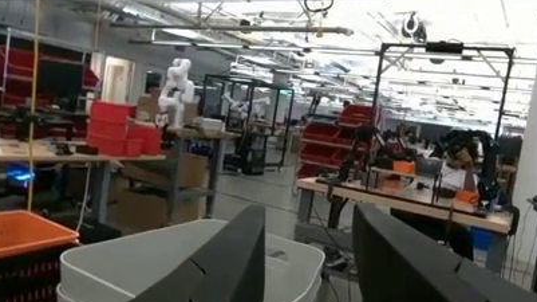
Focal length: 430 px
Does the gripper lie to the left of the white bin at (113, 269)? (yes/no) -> no
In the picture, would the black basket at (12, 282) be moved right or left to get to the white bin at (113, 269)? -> right
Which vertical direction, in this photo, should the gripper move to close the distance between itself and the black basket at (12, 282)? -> down
